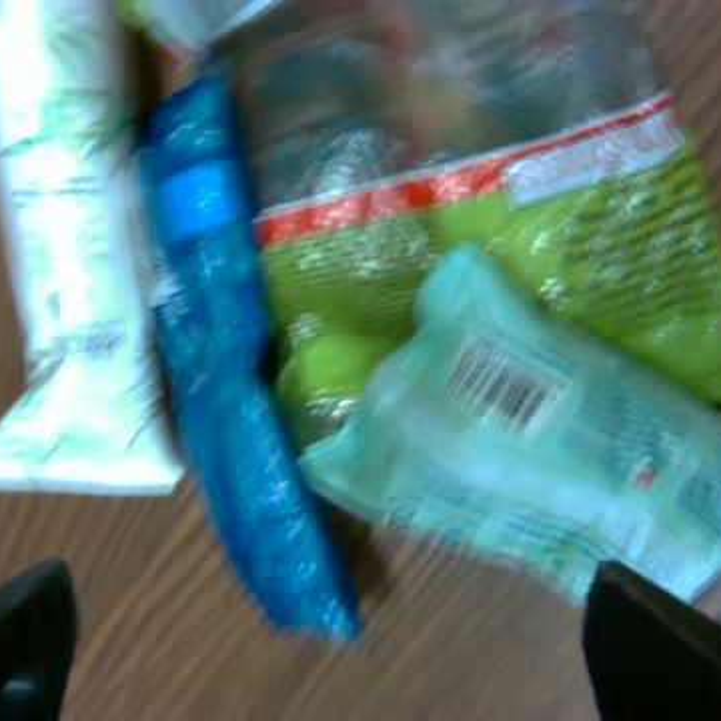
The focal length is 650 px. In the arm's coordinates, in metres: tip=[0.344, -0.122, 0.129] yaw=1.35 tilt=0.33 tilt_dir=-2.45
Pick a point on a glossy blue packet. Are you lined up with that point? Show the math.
Glossy blue packet: at (209, 291)
Spot straight below the gripper: (408, 426)
Offset right in the image: about -0.063 m
Offset up in the image: about 0.031 m
Image right, in the arm's axes = (cos(yaw), sin(yaw)) = (cos(1.35), sin(1.35)) = (0.219, 0.976)
Image up, in the arm's axes = (-sin(yaw), cos(yaw)) = (-0.976, 0.219)
Move = offset right * image right + offset up * image up = -0.063 * (0.219, 0.976) + 0.031 * (-0.976, 0.219) = (-0.044, -0.055) m
Goal = tip + move = (0.344, -0.122) + (-0.044, -0.055) = (0.300, -0.177) m
Distance to move = sqrt((-0.044)^2 + (-0.055)^2) = 0.070 m
Lined up (within 0.02 m)? 0.070 >= 0.02, so no
